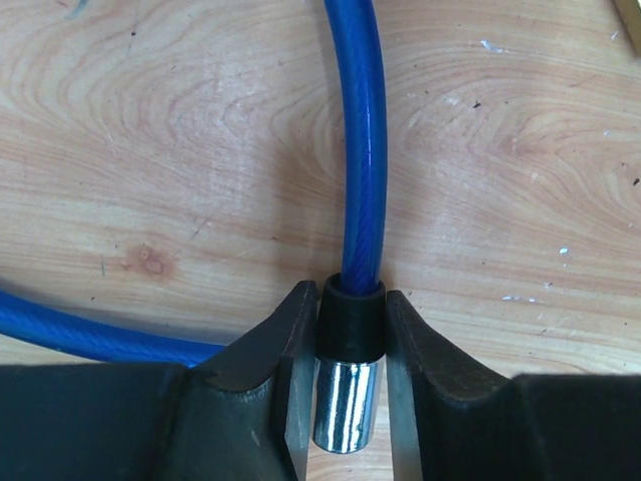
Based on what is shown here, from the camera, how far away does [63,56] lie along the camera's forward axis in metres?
0.12

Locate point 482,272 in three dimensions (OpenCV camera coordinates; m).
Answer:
(0.058, 0.011, 0.150)

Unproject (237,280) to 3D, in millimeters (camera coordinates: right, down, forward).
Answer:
(-28, 14, 150)

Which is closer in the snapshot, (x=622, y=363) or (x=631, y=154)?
(x=631, y=154)

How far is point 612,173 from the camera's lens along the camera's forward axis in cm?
13.7

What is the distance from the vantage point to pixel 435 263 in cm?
14.9

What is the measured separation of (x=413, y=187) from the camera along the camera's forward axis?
0.14m

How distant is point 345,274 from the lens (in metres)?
0.13

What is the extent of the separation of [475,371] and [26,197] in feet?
0.45

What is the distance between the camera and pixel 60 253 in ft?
0.48

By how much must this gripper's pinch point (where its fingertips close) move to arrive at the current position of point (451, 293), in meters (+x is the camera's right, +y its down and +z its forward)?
(0.036, -0.001, 0.004)

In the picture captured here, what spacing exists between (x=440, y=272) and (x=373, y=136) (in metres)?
0.06

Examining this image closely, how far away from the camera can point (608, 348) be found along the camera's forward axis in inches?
6.42

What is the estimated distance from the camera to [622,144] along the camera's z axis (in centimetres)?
13.4

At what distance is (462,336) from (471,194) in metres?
0.06

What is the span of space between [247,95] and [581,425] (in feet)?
0.39

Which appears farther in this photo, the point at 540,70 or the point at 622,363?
the point at 622,363

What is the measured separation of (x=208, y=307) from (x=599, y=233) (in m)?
0.14

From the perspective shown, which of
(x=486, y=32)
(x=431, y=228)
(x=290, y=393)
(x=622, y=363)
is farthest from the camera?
(x=622, y=363)

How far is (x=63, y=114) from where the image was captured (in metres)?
0.13

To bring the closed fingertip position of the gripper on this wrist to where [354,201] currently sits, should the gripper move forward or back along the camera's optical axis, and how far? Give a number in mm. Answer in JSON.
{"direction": "back", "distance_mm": 23}

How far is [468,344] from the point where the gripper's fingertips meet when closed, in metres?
0.05

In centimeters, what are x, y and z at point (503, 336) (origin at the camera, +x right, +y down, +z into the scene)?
(7.0, 3.7, 16.0)

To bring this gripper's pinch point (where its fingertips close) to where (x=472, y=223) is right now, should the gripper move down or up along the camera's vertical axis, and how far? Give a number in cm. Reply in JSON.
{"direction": "up", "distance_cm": 2.6}

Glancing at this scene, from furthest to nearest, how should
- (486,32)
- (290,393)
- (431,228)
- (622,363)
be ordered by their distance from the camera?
(622,363)
(431,228)
(486,32)
(290,393)

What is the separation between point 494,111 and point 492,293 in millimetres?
64

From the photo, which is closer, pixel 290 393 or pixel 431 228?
pixel 290 393
